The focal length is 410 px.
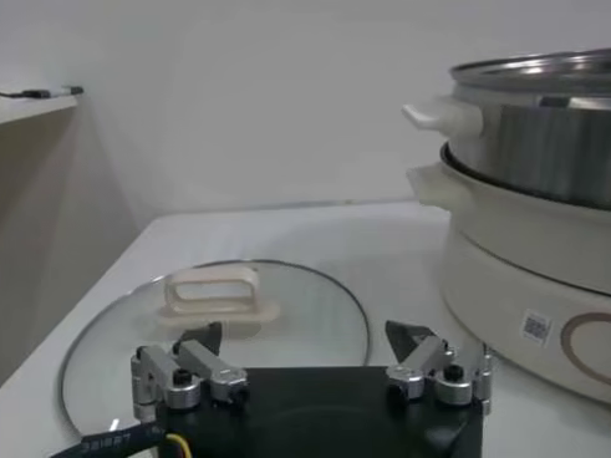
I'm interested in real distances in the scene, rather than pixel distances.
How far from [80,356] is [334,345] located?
0.234 metres

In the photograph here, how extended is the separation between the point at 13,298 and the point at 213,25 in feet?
2.104

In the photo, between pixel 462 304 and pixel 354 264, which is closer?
pixel 462 304

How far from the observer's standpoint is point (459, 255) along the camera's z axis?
36.2cm

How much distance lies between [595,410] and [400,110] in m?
0.448

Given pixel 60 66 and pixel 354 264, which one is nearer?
pixel 354 264

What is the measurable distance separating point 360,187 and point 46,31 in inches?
20.71

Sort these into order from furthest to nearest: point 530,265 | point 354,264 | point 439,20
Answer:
1. point 439,20
2. point 354,264
3. point 530,265

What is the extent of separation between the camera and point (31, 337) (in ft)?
2.634

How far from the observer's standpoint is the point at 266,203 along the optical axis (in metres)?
0.680

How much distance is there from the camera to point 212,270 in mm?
363

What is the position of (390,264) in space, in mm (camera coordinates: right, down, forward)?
(100, 42, 493)

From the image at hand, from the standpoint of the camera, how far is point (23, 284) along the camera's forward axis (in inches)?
29.53

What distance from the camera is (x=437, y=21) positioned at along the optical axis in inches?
22.24

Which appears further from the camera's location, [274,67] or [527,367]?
[274,67]

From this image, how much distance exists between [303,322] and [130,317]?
0.181 meters

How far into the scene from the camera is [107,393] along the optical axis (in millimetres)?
321

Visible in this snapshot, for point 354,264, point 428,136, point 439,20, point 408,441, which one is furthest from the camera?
point 428,136

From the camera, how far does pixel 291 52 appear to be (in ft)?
1.922

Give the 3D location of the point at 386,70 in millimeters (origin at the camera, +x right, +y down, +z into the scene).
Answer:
(115, -227, 593)

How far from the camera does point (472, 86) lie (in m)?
0.298

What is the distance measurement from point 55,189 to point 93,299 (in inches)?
12.74

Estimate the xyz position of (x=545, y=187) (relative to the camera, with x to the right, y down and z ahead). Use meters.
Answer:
(0.151, -0.026, 0.264)
